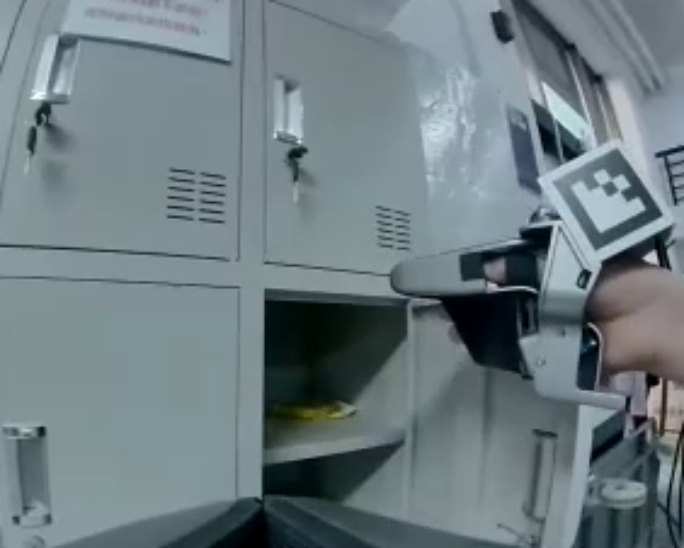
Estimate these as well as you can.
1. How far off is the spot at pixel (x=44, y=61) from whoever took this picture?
0.305 m
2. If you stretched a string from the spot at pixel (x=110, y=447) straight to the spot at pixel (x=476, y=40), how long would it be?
2.334 m
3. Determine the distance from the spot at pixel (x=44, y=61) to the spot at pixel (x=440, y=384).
0.643 m
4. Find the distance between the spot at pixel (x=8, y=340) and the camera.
0.250 m
